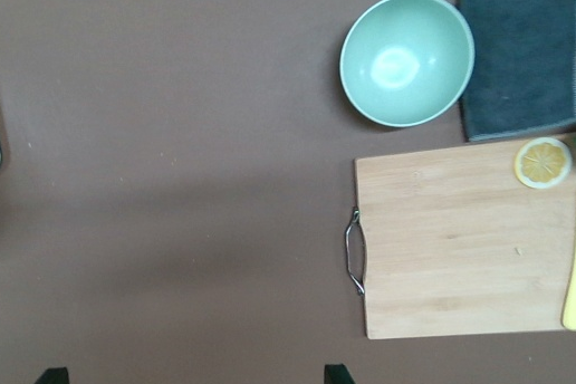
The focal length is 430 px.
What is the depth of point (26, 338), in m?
0.639
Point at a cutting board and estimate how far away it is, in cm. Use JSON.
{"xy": [471, 247], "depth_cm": 52.1}
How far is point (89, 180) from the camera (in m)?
0.575
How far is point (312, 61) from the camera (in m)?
0.509
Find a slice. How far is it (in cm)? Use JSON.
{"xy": [543, 162], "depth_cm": 48.8}
